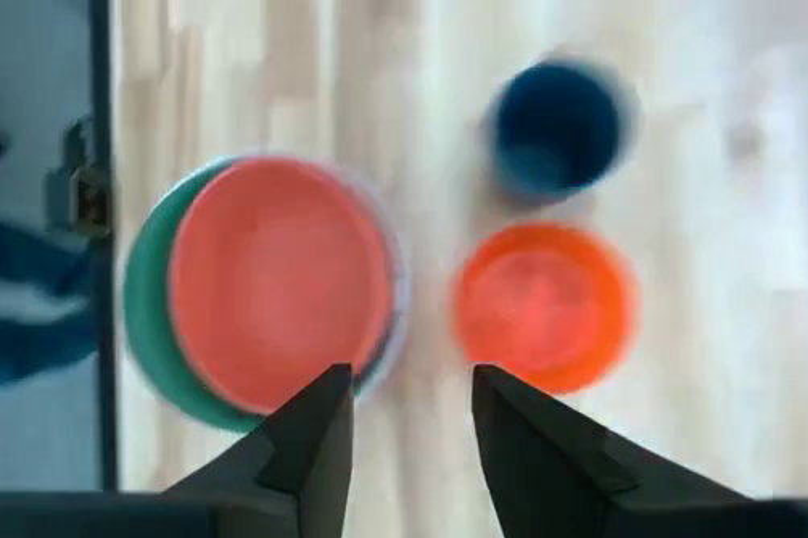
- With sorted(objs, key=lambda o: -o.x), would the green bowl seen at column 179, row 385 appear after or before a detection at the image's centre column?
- After
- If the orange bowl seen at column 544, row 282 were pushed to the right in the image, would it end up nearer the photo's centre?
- No
